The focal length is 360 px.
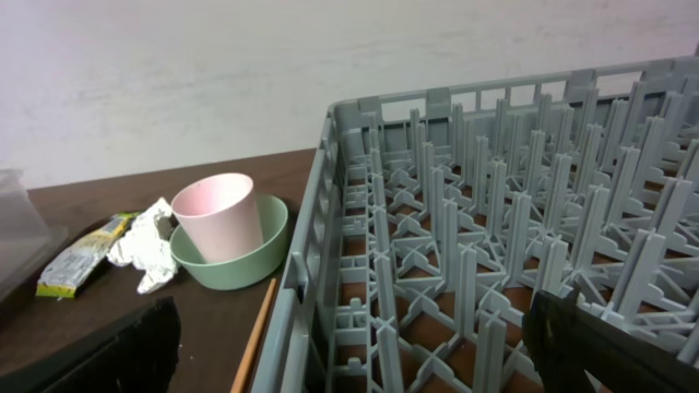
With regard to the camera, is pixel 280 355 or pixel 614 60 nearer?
pixel 280 355

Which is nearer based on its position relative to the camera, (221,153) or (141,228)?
(141,228)

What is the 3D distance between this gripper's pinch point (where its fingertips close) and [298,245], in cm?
13.7

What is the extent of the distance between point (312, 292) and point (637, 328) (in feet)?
0.721

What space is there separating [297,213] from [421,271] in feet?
0.600

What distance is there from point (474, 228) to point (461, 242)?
0.027m

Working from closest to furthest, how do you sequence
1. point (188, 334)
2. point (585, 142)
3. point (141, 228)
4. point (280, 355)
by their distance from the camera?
point (280, 355), point (188, 334), point (585, 142), point (141, 228)

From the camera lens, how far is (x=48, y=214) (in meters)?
0.558

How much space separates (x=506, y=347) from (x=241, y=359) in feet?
0.649

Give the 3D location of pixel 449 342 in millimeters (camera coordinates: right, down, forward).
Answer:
(74, 106, 254)

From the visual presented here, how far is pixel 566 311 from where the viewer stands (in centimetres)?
8.0

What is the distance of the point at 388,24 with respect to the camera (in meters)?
0.526

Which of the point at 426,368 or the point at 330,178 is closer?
the point at 426,368

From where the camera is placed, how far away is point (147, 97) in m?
0.579

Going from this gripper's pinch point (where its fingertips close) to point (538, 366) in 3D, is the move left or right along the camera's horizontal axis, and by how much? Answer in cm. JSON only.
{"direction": "right", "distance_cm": 4.9}

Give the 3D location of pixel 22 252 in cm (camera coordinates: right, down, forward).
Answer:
(-41.1, 7.3, 44.5)

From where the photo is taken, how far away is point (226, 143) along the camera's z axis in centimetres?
62.1

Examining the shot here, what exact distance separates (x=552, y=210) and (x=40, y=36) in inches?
28.69

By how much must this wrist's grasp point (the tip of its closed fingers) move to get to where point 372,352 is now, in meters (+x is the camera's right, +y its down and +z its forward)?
(0.019, 0.078, 0.160)

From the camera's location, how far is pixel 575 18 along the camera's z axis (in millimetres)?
522

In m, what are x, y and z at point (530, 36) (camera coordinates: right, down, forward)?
(0.280, -0.241, 0.534)

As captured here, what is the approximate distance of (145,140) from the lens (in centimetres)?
61.7

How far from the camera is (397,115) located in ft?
1.694

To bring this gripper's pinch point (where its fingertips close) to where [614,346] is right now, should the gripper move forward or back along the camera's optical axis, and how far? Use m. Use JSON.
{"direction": "back", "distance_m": 0.029}

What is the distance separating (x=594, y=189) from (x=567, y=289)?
0.078 m

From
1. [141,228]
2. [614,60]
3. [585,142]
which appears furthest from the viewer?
[614,60]

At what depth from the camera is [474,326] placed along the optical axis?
26.4cm
